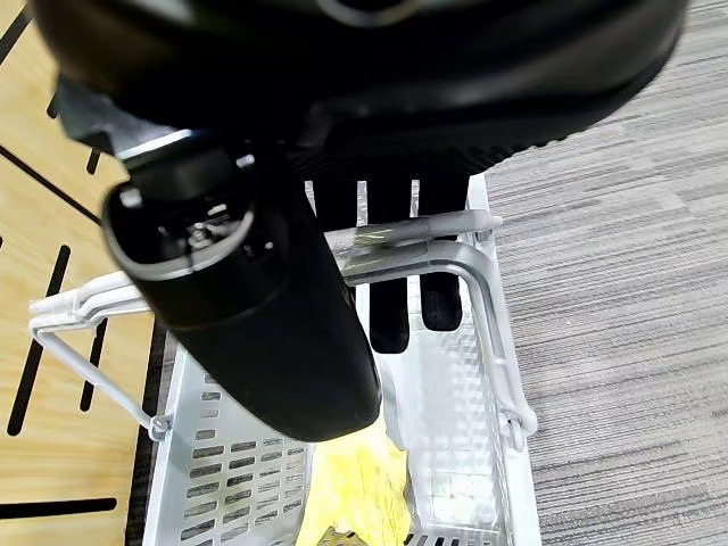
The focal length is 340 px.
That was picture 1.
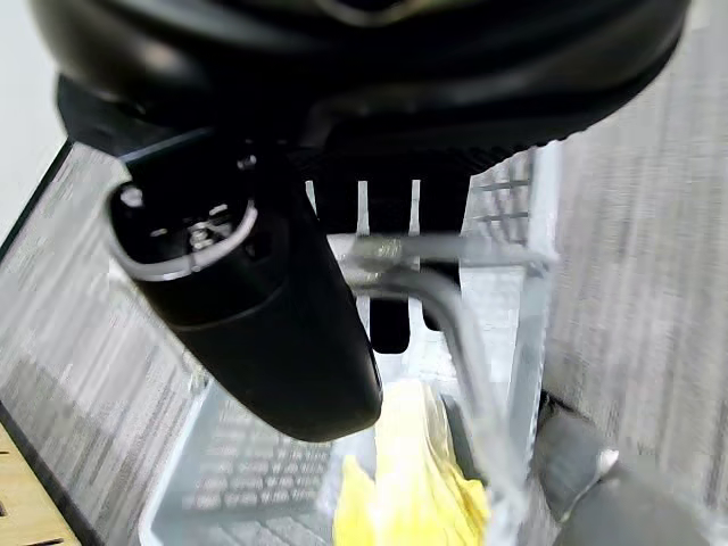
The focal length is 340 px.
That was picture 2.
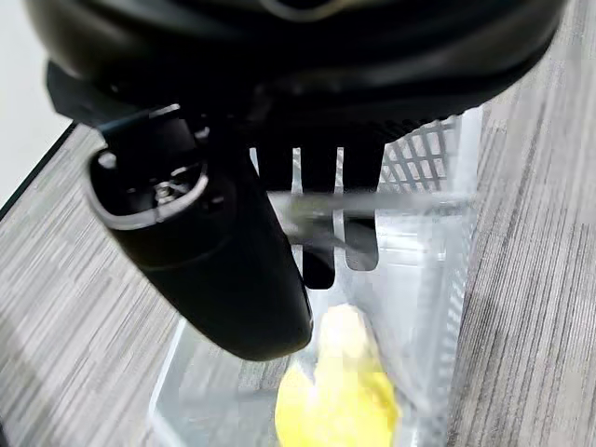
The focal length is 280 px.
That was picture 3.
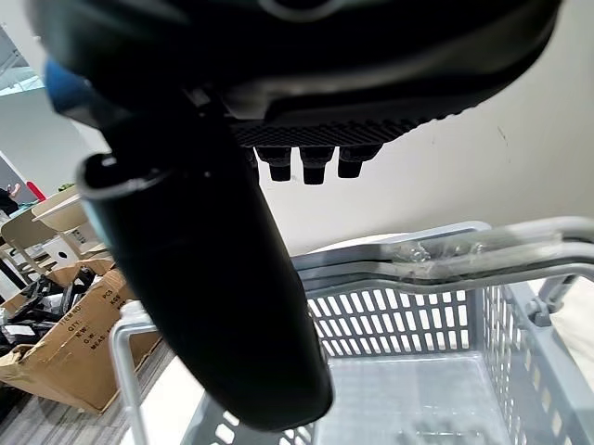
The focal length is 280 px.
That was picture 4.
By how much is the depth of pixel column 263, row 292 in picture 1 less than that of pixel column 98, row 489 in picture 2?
859 mm.

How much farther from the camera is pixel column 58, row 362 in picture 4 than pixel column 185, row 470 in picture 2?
716 mm.

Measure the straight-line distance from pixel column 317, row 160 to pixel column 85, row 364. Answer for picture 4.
1344 mm.

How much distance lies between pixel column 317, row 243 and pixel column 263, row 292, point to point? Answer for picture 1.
15 mm.

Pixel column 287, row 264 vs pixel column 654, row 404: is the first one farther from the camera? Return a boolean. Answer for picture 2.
False

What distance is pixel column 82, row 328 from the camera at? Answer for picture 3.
963 mm.

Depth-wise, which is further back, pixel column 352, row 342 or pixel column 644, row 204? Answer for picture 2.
Pixel column 644, row 204.

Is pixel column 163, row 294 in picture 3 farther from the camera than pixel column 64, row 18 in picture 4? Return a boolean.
True

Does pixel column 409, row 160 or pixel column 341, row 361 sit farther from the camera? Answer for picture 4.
Pixel column 409, row 160.

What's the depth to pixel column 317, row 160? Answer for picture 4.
120 mm.

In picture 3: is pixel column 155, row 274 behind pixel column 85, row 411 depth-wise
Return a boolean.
False

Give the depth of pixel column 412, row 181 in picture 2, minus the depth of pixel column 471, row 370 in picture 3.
-428 mm.

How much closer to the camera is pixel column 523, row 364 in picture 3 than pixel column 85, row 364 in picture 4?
565 mm.

